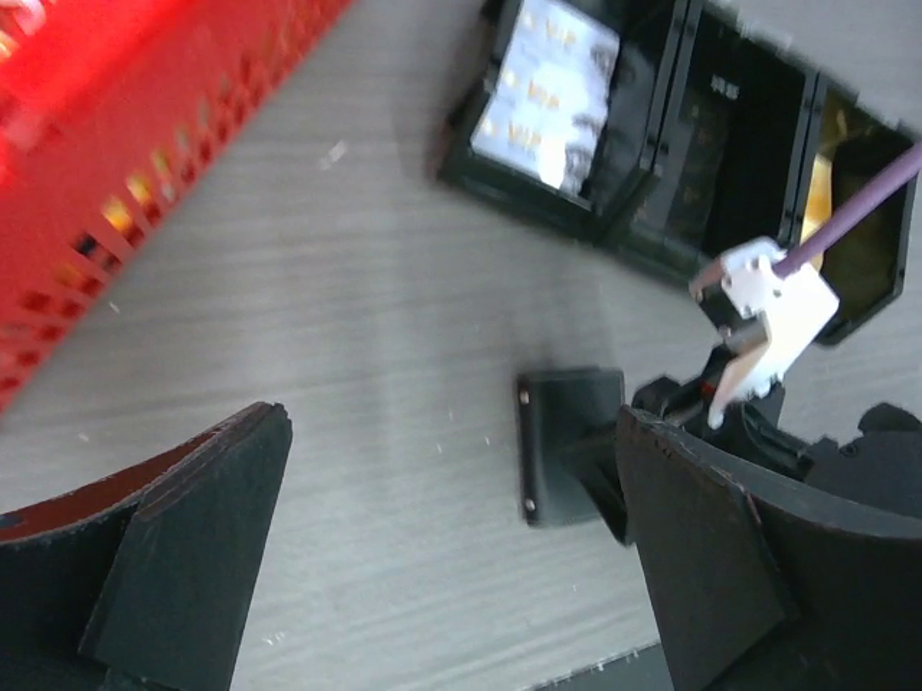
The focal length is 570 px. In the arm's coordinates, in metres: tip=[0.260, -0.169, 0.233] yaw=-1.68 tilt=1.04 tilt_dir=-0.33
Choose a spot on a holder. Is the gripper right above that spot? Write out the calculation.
Holder: at (569, 461)
Going straight down, the gripper lands at: (332, 418)
Error right in the image ≈ 0.143 m
Error up in the image ≈ -0.028 m
Image right, in the arm's axes = (cos(yaw), sin(yaw)) = (cos(-1.68), sin(-1.68)) = (-0.109, -0.994)
Image up, in the arm's axes = (-sin(yaw), cos(yaw)) = (0.994, -0.109)
Move = error right * image right + error up * image up = 0.143 * (-0.109, -0.994) + (-0.028) * (0.994, -0.109) = (-0.043, -0.139) m
Goal = tip + move = (0.260, -0.169) + (-0.043, -0.139) = (0.217, -0.308) m
Length of the move = sqrt((-0.043)^2 + (-0.139)^2) = 0.145 m
Lined up (within 0.02 m)? 0.145 >= 0.02, so no
